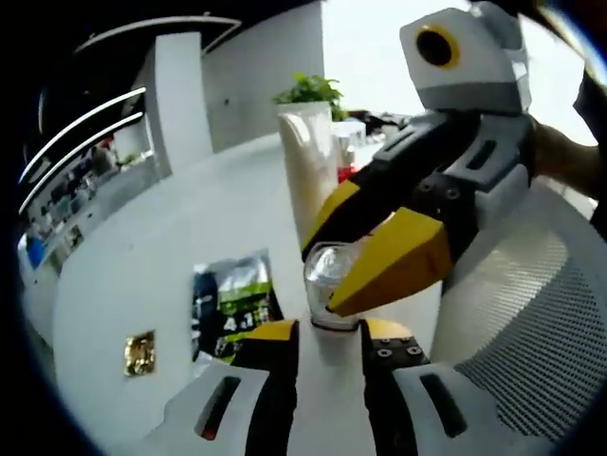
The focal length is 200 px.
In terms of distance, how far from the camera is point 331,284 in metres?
0.085

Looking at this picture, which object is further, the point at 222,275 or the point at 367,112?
the point at 367,112

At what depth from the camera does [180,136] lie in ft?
6.079

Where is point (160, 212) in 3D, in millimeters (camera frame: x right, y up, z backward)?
(-474, 63, -445)

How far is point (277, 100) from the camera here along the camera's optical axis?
820 millimetres

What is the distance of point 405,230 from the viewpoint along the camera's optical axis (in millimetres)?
63

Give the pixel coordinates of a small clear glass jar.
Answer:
(330, 282)

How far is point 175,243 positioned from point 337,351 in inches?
13.72

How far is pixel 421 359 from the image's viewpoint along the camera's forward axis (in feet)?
0.201

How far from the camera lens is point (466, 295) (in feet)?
0.633

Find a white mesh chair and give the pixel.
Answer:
[531, 332]

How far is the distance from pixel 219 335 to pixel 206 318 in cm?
3.1

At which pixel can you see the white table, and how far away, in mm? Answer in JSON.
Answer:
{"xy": [161, 247], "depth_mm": 309}

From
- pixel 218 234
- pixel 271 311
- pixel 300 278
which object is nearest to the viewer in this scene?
pixel 271 311

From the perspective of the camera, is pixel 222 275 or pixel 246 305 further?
pixel 222 275

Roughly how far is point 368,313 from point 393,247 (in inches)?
6.01

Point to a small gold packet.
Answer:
(141,351)

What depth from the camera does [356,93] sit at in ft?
5.766

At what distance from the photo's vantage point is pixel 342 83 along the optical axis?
1735 millimetres

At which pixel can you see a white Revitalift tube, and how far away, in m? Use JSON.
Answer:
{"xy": [313, 161], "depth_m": 0.116}

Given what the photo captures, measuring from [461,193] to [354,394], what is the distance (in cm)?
16.5

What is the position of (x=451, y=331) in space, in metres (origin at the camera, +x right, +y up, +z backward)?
(0.137, -0.103, -0.164)

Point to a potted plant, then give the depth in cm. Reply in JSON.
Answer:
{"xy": [311, 89], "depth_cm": 74.3}
